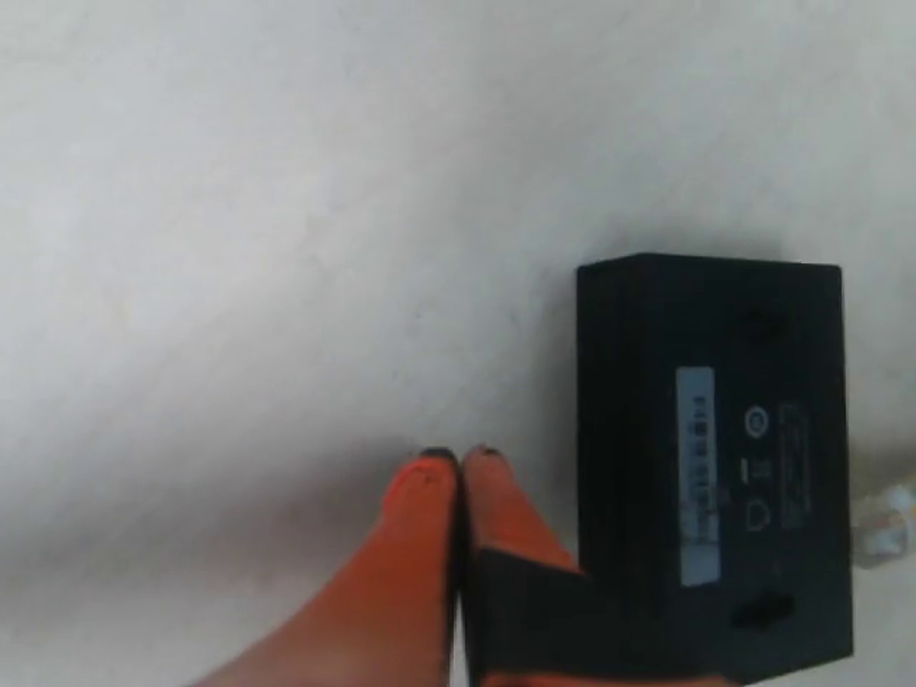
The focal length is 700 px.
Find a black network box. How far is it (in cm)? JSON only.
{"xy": [713, 451], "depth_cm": 12.2}
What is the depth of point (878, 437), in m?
0.177
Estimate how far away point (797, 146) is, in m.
0.175
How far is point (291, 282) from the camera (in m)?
0.124
